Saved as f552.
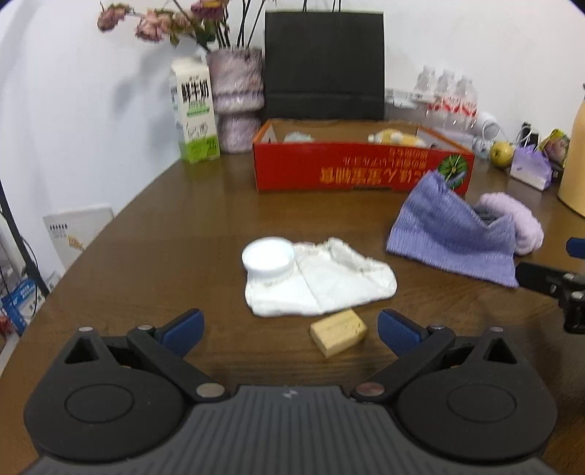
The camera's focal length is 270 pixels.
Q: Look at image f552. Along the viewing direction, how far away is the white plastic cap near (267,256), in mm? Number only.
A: 203
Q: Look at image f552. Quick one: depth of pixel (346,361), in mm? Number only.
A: 153
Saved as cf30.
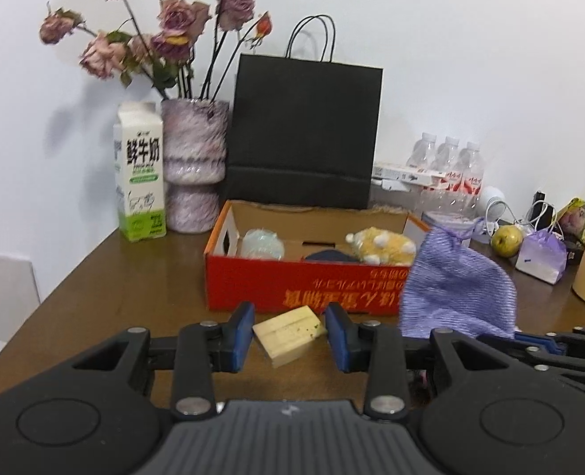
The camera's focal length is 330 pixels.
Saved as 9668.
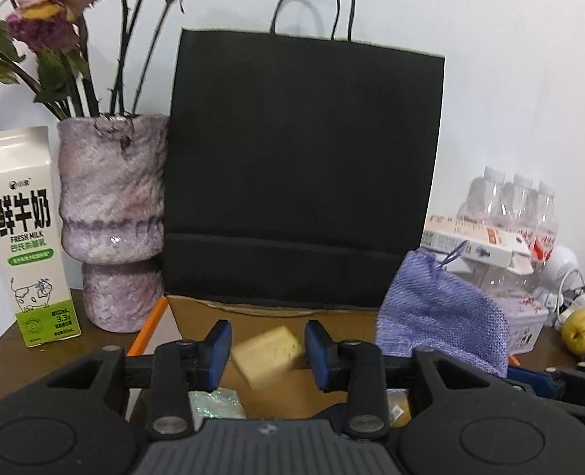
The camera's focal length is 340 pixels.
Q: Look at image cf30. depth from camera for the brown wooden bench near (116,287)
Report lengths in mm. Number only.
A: 384
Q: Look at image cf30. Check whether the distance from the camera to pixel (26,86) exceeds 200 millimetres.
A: Yes
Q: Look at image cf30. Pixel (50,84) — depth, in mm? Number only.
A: 548
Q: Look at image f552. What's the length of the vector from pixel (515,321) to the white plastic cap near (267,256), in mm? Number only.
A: 210
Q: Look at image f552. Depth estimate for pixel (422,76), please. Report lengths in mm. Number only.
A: 549
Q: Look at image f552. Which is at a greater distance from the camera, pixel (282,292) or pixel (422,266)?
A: pixel (422,266)
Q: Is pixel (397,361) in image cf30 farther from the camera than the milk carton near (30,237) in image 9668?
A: No
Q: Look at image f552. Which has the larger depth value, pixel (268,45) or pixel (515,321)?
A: pixel (268,45)
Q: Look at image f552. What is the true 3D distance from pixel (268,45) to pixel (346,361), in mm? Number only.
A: 574
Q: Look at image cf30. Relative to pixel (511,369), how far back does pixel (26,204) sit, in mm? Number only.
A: 572
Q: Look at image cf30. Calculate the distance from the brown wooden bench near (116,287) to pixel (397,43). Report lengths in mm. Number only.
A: 691
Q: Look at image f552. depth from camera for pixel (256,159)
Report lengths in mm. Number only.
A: 344
